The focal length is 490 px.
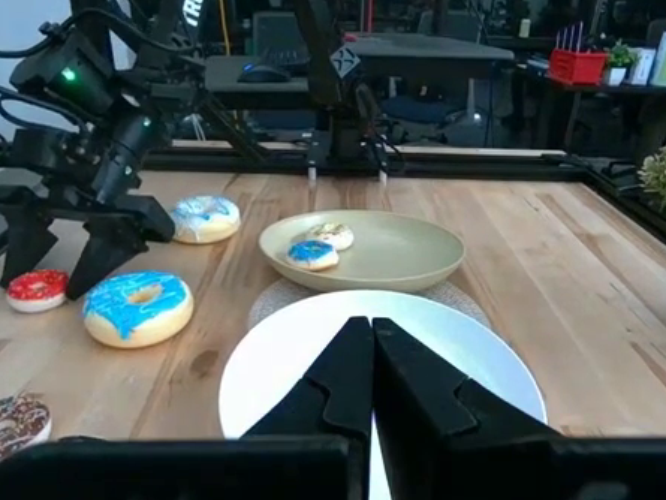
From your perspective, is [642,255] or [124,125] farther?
[642,255]

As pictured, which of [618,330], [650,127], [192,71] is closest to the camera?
[618,330]

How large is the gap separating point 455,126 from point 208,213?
282.5cm

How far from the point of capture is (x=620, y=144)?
280.9 cm

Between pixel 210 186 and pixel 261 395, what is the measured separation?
1.502 feet

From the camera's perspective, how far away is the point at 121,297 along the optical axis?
37.7 centimetres

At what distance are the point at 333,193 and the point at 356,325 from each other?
59.5cm

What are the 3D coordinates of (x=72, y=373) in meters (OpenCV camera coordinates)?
(-0.184, 0.087, 0.340)

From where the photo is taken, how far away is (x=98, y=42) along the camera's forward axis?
18.75 inches

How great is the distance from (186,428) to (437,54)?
1264mm

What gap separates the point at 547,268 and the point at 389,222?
0.169 metres

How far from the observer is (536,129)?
295.8 cm

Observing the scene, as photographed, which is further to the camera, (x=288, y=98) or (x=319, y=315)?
(x=288, y=98)

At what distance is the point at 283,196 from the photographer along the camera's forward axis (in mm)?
670

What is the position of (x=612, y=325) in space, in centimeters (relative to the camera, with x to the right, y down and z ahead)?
(23.6, 6.4, 41.1)

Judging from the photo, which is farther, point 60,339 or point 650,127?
point 650,127

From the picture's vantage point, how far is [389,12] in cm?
273.7

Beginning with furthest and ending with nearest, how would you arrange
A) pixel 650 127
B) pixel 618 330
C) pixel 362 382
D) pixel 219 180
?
pixel 650 127, pixel 219 180, pixel 618 330, pixel 362 382

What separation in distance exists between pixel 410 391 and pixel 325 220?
475 mm

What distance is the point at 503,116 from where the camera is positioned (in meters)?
3.195

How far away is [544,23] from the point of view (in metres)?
3.184

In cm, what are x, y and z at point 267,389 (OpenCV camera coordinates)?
(-4.2, 8.9, 31.0)

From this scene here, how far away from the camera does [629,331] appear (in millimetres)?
402
